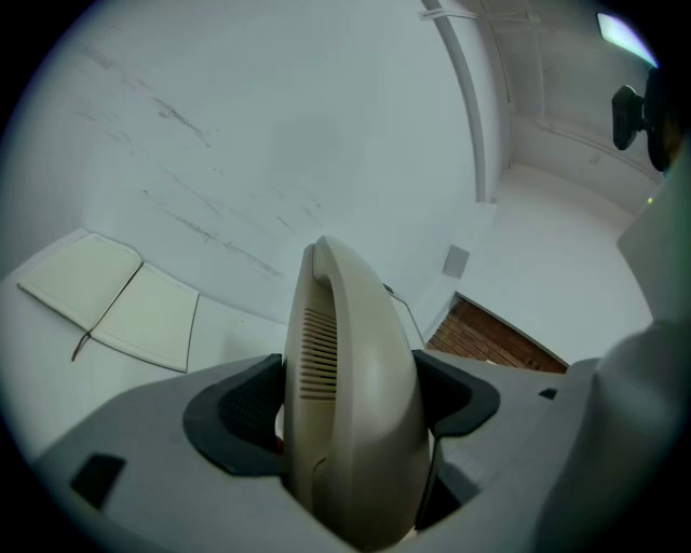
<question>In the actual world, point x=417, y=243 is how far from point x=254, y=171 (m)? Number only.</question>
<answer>0.730</answer>
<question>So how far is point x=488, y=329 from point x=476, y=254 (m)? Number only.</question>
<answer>0.581</answer>
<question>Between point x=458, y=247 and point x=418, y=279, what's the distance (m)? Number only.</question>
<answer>0.415</answer>
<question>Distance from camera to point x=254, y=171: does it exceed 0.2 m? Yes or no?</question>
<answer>yes</answer>
